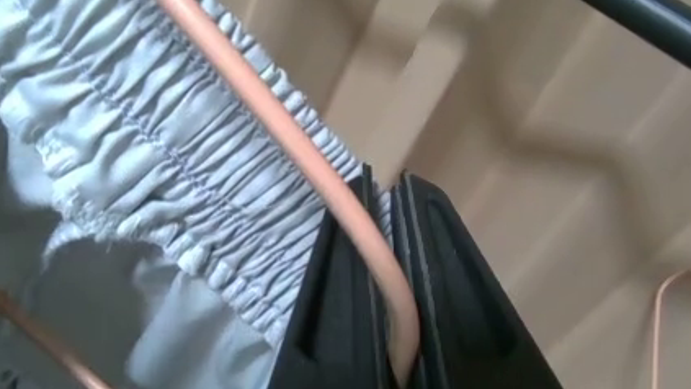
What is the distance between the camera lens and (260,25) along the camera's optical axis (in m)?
0.66

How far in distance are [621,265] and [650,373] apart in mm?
122

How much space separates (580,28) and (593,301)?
25.5 cm

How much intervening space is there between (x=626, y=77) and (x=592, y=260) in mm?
170

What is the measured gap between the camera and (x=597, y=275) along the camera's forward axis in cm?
50.5

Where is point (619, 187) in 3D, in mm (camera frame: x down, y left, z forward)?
(-6, -242, 471)

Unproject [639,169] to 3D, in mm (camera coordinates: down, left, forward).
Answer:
(-21, -252, 458)

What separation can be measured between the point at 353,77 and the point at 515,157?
0.18m

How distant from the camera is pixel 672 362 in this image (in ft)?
1.66

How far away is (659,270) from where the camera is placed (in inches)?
18.72

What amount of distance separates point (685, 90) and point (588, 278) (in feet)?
0.62

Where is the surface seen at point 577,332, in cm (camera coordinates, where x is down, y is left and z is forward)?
(14.0, -23.5, 53.5)

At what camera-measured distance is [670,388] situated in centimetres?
51.6

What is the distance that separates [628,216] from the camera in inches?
18.68

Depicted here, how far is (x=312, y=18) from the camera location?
0.53 meters

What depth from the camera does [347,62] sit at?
1.763 feet

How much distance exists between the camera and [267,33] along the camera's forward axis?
0.66m
